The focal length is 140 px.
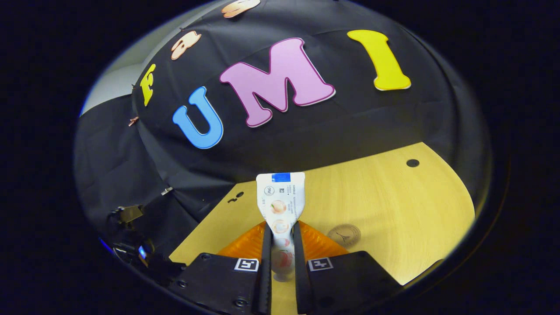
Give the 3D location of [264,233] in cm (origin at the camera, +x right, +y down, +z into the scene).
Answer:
(-1.4, 7.4, 11.1)

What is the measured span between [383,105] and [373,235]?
1.582ft

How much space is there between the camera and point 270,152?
639 mm

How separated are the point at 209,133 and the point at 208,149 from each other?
4.73 inches

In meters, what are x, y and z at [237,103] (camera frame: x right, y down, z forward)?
(-0.171, -0.259, 0.496)

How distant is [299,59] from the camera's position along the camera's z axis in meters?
0.342

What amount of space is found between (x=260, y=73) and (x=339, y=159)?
1.701 ft

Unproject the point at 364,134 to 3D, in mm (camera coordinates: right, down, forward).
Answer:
(337, -122, 479)

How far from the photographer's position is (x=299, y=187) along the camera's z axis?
0.133 metres

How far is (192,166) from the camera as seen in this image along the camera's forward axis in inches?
30.19

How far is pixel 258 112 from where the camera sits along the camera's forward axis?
509 mm

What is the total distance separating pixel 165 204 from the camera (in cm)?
67.0

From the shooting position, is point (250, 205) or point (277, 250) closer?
point (277, 250)

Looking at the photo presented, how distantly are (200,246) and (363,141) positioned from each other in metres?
0.914

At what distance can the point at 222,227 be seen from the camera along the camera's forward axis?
542 millimetres

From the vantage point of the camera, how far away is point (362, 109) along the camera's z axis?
1.359 ft

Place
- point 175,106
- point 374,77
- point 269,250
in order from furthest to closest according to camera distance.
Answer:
1. point 175,106
2. point 374,77
3. point 269,250

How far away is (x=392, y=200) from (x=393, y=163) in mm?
197

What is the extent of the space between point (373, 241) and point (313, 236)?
0.808 ft

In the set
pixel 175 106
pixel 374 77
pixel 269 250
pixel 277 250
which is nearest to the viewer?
pixel 269 250

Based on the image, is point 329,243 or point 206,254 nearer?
point 206,254

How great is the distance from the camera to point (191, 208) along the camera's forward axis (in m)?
0.839

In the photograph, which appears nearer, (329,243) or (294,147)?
(329,243)
